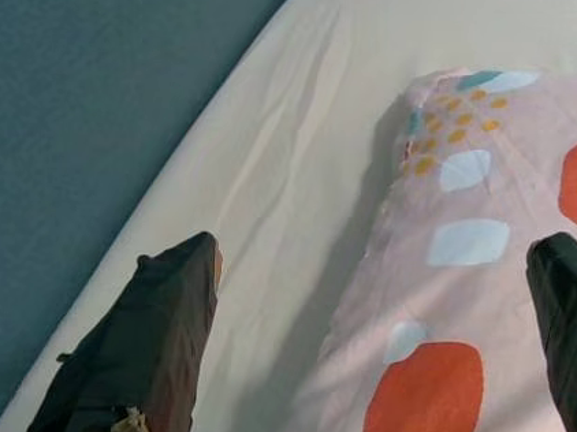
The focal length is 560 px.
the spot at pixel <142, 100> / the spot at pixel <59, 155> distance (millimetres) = 113
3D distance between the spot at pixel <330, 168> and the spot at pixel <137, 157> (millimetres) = 177
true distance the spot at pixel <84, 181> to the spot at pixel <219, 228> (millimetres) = 113
